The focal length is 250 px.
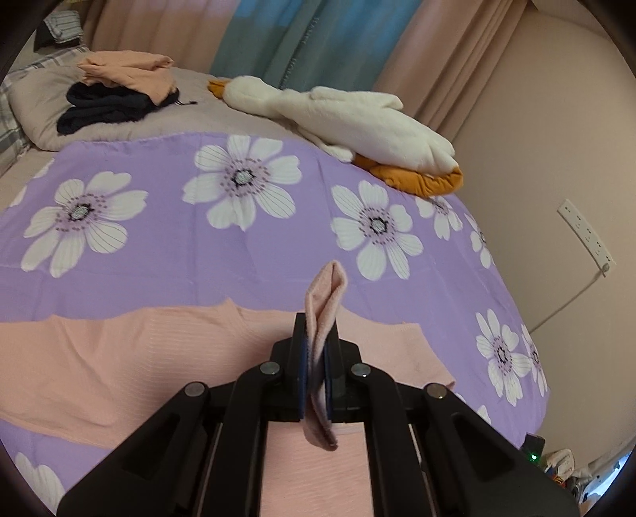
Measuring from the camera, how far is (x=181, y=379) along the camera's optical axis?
7.75 inches

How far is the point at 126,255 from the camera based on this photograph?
25.7 cm

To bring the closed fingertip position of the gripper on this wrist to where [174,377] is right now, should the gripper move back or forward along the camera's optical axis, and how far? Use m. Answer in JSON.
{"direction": "forward", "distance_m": 0.064}

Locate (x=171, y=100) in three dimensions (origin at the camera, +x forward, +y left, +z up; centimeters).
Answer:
(44.5, 38.2, 41.6)

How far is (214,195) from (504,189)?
143.7cm

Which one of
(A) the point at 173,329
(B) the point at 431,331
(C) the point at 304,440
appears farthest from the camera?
(B) the point at 431,331

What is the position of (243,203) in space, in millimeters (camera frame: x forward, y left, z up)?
(410, 133, 101)

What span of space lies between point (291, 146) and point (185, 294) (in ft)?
1.310

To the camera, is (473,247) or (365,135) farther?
(473,247)

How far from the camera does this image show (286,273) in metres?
0.362

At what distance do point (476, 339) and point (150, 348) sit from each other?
58.7 cm

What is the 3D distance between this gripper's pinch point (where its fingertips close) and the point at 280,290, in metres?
0.214

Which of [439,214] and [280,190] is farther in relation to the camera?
[439,214]

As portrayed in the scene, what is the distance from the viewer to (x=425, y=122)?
1215 millimetres

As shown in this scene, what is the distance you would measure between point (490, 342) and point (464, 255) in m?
0.302

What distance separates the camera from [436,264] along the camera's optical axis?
53.7cm

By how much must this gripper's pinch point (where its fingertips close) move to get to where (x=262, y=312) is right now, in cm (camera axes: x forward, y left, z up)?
(16.2, 7.0, -3.0)

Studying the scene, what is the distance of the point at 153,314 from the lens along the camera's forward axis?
0.738 ft

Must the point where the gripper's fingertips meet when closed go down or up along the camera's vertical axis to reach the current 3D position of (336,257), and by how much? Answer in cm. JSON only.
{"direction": "up", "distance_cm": 4.0}

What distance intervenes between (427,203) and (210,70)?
116.8 cm

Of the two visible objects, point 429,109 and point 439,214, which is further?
point 429,109

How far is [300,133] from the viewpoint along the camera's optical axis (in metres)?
0.666

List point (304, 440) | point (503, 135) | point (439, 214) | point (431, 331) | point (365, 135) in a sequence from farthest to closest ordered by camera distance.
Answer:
point (503, 135), point (439, 214), point (365, 135), point (431, 331), point (304, 440)

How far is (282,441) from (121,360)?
0.185 meters

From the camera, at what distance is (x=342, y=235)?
464 mm

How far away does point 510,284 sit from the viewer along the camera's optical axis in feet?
3.240

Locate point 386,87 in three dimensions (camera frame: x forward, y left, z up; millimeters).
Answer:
(1039, -365, 930)
